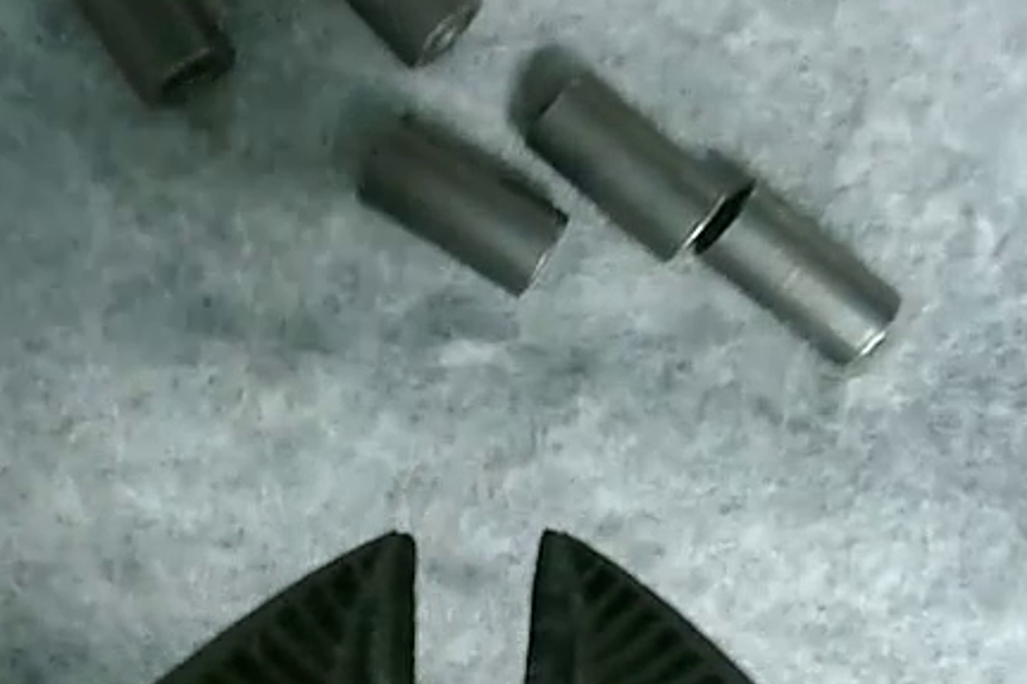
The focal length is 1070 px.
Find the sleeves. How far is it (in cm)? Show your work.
Location: (461, 206)
Edge pixels: (367, 140), (547, 252)
Span in pixels = sqrt((547 - 367)^2 + (252 - 140)^2) = 212 px
Physical span ≈ 3.7 cm
Depth = focal length * physical span / span in pixels = 1070 * 3.7 / 212 = 18.7 cm
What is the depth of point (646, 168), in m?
0.19
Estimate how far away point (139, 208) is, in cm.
19.2
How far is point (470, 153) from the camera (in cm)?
19.4
